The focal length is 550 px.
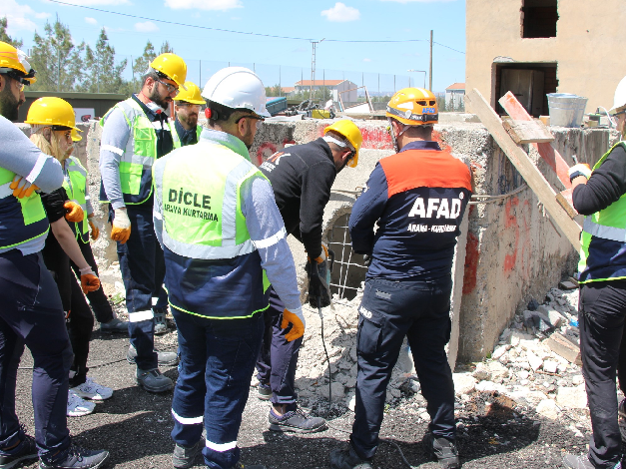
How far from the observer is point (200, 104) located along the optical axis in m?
4.51

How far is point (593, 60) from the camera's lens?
15.0 meters

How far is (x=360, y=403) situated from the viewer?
2.94m

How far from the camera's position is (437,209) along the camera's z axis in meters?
2.81

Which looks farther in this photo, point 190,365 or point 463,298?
point 463,298

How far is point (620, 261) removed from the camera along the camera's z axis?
9.21ft

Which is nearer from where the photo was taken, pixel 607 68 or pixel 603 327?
pixel 603 327

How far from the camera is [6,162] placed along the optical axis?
8.44ft

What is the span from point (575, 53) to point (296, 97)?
31183mm

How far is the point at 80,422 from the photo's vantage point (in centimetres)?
347

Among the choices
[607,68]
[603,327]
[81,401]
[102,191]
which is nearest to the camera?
[603,327]

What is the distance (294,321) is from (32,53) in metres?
40.1

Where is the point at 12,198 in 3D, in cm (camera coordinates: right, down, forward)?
(-144, -18, 268)

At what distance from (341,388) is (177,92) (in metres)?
2.53

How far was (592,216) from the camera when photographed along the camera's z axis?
9.71 feet

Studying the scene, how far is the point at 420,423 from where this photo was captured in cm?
351

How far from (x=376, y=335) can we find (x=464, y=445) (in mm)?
1010

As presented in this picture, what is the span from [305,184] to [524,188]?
2256 mm

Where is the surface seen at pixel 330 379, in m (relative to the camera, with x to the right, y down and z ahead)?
(0.13, 1.02, 3.85)

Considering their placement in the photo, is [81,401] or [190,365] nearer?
[190,365]

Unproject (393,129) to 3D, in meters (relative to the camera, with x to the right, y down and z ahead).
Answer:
(0.46, -0.59, 3.09)

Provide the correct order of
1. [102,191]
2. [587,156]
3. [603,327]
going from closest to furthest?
1. [603,327]
2. [102,191]
3. [587,156]

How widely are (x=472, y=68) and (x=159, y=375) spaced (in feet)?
50.1
